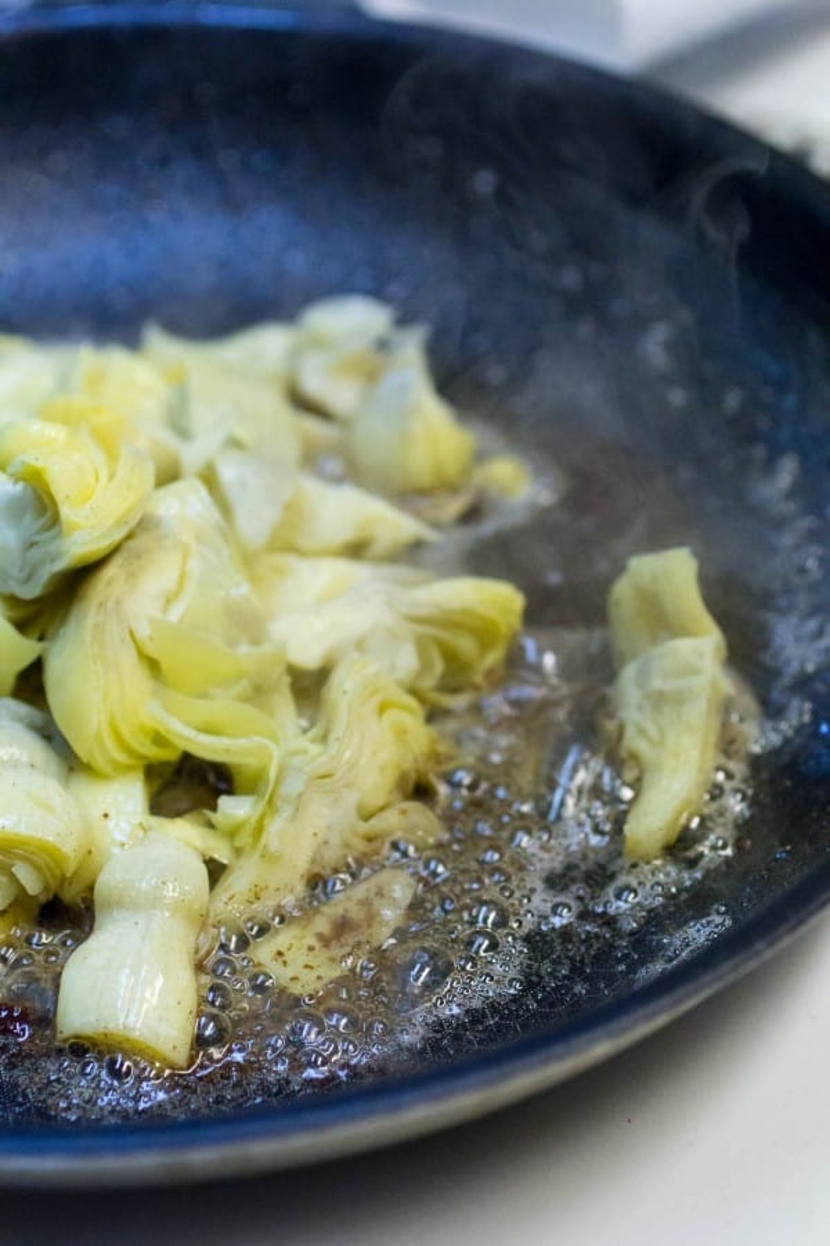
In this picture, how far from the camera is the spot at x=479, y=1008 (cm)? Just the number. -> 25.8
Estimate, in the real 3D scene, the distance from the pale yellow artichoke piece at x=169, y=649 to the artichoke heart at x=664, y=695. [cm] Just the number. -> 7.1
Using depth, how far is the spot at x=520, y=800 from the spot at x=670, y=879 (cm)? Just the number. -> 2.7
